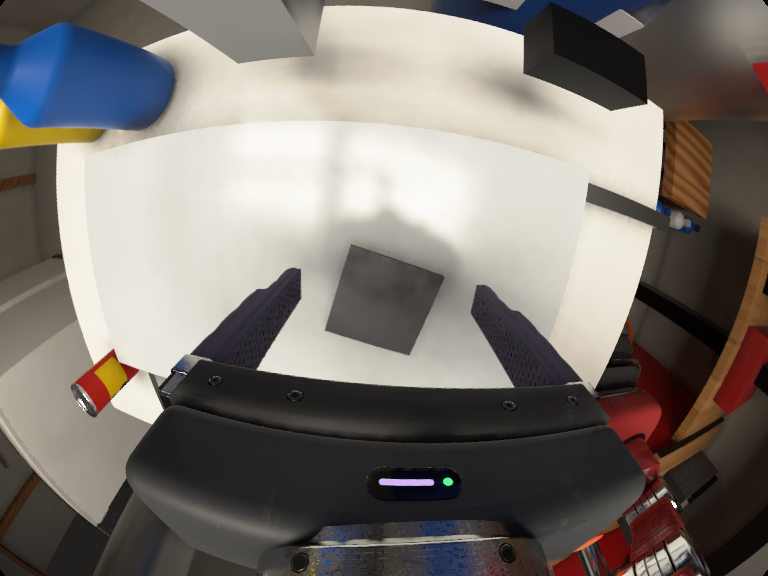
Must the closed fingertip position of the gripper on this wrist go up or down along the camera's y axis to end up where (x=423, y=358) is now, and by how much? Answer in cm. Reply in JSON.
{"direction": "down", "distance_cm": 7.1}

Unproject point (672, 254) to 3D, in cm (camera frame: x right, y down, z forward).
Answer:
(165.9, -19.3, 104.5)

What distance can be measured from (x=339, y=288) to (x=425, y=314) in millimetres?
83

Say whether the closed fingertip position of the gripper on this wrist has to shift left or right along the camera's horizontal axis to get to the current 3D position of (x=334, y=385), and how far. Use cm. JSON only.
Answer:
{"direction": "left", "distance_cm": 1.7}

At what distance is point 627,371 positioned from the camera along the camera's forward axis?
0.562 m

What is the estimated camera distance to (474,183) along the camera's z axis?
9.03 inches

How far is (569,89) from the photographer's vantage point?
5.29 inches

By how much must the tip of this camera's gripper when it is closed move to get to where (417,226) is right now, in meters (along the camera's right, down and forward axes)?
(0.026, -0.056, 0.035)

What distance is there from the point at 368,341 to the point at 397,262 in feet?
0.276

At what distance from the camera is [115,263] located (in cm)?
25.0

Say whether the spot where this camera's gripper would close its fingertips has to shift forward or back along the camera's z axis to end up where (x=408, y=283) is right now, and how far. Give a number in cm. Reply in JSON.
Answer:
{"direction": "forward", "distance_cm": 4.7}

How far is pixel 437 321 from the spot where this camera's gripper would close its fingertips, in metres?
0.089

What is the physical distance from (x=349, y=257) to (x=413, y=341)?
0.338 ft

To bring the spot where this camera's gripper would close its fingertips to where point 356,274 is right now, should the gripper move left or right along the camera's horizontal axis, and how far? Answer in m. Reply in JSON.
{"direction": "left", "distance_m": 0.028}

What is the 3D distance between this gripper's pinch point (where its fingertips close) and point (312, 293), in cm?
9.1

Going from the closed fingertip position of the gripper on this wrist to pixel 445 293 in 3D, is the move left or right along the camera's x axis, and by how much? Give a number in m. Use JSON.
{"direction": "right", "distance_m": 0.054}

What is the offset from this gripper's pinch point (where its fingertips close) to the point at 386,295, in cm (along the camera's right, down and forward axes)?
(-0.1, 0.4, 5.1)

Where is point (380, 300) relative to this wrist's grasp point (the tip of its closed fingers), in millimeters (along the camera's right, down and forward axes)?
(-7, 9, 53)

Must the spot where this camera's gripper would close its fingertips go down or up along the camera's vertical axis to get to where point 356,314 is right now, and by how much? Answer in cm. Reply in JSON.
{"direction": "down", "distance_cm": 2.2}

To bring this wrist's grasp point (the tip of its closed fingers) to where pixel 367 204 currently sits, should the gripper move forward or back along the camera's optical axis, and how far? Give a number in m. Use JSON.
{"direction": "forward", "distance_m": 0.028}
